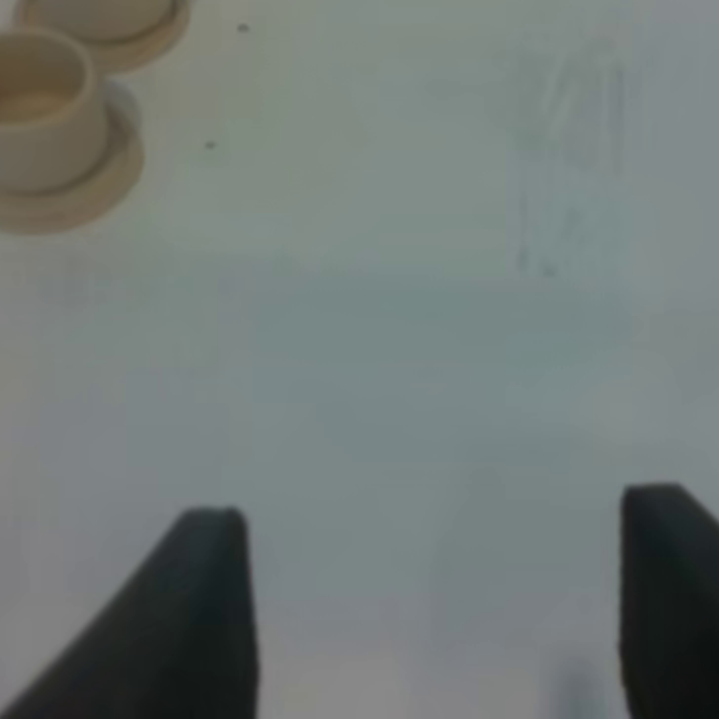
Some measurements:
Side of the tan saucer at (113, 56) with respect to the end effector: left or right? left
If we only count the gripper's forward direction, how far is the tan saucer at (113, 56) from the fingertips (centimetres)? approx. 41.2 cm
